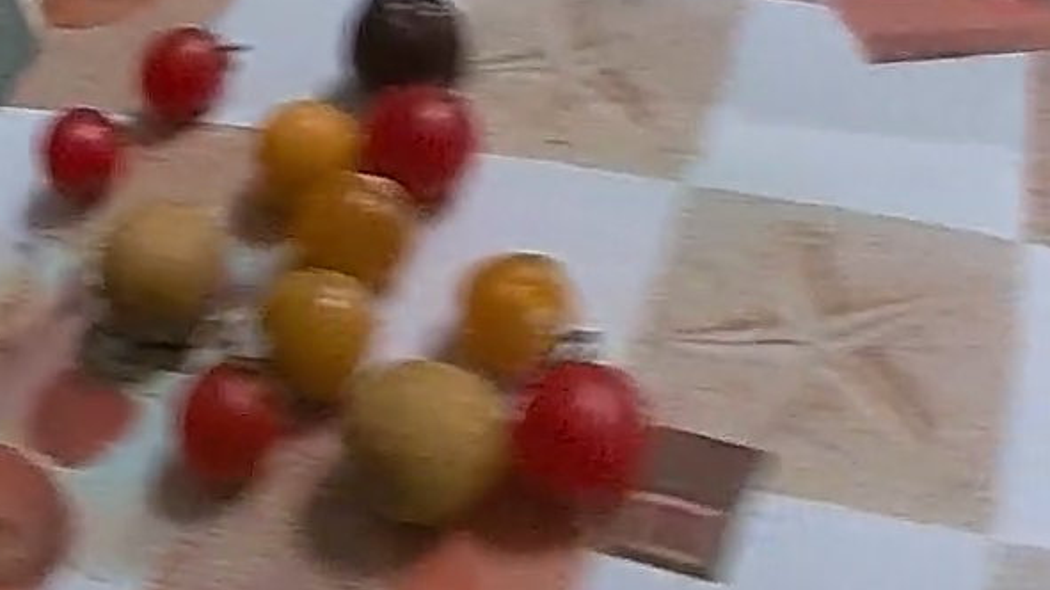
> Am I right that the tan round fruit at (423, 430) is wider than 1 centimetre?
yep
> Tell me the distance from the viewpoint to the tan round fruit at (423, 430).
16.0 centimetres
